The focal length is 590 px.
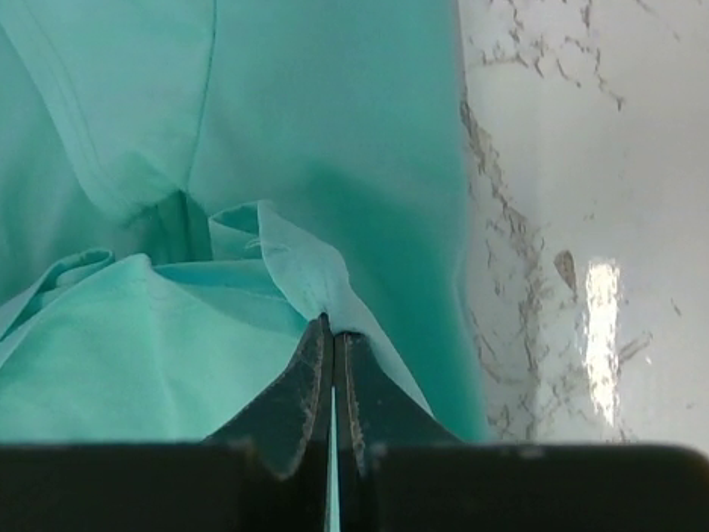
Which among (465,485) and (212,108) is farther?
(212,108)

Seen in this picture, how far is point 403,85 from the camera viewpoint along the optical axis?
21.4 cm

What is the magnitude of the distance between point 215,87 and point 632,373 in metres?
0.192

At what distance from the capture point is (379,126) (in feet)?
0.713

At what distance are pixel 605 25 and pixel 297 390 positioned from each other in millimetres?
181

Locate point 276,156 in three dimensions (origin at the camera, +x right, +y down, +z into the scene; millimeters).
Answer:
(-30, -42, 225)

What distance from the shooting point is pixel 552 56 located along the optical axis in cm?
21.4

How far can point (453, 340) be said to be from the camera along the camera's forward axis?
0.743ft

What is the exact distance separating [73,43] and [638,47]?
8.64 inches

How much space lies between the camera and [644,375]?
0.225 metres

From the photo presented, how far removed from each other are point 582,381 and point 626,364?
0.056 feet

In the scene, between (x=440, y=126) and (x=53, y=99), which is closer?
(x=440, y=126)

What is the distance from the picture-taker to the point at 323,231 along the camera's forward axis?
0.228 metres

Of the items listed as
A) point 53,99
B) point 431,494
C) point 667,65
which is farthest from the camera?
point 53,99

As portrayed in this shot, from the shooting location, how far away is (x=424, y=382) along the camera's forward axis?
23.1cm

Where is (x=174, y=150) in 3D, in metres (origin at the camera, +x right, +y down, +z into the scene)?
(-0.070, -0.045, 0.229)

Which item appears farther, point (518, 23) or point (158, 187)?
point (158, 187)

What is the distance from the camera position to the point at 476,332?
0.238m

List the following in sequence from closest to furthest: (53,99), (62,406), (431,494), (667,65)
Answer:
1. (431,494)
2. (667,65)
3. (62,406)
4. (53,99)

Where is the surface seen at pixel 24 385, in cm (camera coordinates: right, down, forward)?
(-12.7, 4.6, 22.5)

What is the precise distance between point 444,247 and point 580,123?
67mm

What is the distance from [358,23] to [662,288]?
148mm

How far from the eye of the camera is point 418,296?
0.738ft
